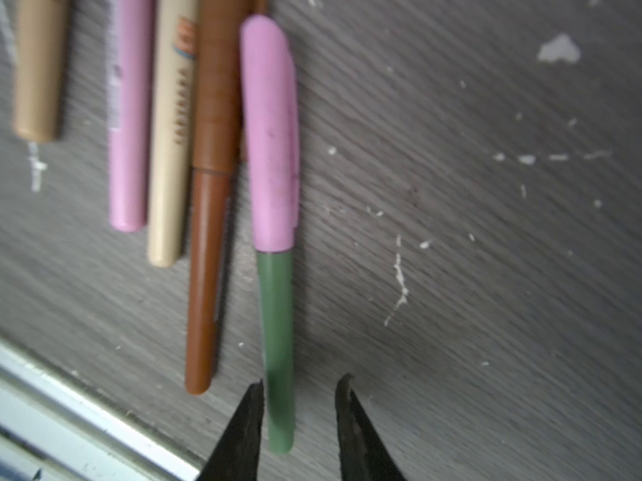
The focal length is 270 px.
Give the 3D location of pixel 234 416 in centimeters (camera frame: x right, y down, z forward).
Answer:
(-2.5, 4.8, 7.6)

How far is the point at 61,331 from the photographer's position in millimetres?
106

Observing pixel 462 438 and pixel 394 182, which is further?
pixel 462 438

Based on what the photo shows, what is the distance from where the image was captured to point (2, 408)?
0.114 m

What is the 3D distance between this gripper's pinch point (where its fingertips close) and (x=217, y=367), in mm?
38

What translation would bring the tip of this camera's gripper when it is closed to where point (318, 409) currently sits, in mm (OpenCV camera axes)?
(6, 14, 17)

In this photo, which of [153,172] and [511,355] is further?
[511,355]

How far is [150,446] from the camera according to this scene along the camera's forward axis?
116 millimetres

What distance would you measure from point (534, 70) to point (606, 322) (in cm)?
8.3

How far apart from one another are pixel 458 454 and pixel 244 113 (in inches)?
5.76

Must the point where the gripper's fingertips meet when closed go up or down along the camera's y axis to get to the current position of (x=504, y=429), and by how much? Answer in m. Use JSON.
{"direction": "down", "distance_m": 0.018}

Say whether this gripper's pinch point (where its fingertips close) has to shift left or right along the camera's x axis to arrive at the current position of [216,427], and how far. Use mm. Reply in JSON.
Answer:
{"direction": "left", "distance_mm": 38}

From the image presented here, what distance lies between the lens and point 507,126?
88 mm

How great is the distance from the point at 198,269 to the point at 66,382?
0.091 meters

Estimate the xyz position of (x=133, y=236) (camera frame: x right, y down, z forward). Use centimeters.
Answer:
(-7.1, -0.1, 9.7)

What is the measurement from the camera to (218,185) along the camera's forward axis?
83 millimetres

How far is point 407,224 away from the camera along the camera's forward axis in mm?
94

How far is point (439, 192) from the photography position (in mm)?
92

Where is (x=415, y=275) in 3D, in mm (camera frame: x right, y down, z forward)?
(33, 12, 98)

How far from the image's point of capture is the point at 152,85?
8.2 centimetres

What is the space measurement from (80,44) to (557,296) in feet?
0.588

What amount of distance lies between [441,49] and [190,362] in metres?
0.128

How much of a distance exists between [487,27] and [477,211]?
0.165 feet

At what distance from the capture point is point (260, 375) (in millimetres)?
108
